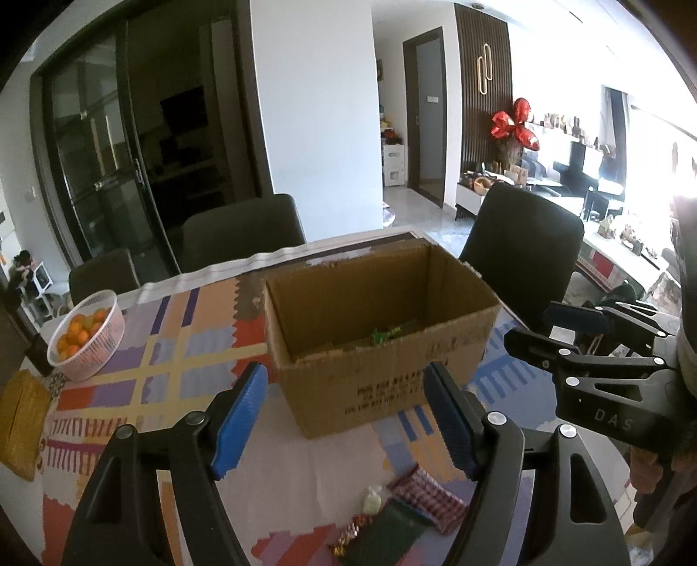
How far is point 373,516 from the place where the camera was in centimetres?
20.5

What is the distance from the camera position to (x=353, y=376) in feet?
0.743

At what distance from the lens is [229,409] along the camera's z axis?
0.080m

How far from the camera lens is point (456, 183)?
7.623 ft

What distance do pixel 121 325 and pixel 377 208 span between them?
4.529ft

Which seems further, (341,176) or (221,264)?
(341,176)

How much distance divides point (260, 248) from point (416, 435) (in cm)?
65.5

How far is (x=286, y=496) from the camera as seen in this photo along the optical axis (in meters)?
0.236

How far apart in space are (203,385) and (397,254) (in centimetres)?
34.9

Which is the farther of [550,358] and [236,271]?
[236,271]

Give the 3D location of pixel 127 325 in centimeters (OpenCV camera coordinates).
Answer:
(-52.0, 7.1, 48.1)

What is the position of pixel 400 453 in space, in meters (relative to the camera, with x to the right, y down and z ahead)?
(0.064, 0.184, 0.272)

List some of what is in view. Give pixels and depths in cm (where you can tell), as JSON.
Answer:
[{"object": "small pale packet", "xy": [373, 501], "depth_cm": 22.2}, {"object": "dark green packet", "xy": [388, 533]}, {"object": "yellow box", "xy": [22, 418]}, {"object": "red checked packet", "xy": [429, 499], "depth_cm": 21.5}, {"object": "open cardboard box", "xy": [384, 335]}]

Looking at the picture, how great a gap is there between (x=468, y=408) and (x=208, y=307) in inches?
21.62

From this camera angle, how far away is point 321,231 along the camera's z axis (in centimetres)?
148.7

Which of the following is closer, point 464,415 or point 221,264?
point 464,415

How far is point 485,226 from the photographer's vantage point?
77.2cm

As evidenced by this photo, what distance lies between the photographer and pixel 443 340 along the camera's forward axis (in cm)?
23.3
